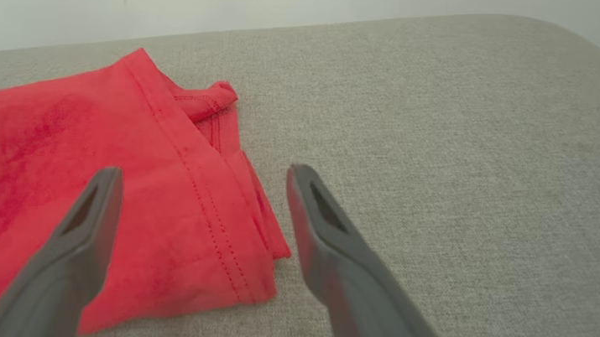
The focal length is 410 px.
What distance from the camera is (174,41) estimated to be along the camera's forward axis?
15.39 inches

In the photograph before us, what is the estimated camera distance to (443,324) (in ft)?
0.580

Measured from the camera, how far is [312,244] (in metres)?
0.090

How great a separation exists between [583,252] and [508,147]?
75 millimetres

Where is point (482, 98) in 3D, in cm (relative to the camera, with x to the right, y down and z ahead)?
(12.2, -4.8, 30.6)

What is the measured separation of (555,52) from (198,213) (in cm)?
34.5

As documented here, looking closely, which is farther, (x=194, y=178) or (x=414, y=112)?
(x=414, y=112)

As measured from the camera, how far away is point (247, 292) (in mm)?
162

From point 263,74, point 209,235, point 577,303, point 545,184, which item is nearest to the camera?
point 209,235

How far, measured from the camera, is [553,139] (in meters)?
0.273

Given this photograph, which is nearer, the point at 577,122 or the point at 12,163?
the point at 12,163

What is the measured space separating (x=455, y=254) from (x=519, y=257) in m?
0.027

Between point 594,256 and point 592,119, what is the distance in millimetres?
124

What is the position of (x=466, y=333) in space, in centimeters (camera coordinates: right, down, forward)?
(6.5, 6.5, 17.5)

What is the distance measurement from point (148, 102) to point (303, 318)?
13.8 cm

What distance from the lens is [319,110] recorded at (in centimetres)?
28.4

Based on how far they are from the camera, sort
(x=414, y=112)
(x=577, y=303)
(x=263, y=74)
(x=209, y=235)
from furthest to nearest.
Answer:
(x=263, y=74) → (x=414, y=112) → (x=577, y=303) → (x=209, y=235)

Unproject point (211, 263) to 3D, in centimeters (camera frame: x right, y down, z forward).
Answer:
(-3.4, 3.7, 15.9)

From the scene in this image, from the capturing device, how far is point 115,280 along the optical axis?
152mm

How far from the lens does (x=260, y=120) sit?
10.68 inches

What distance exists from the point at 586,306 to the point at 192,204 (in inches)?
6.55

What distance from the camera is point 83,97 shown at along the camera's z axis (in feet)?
0.661
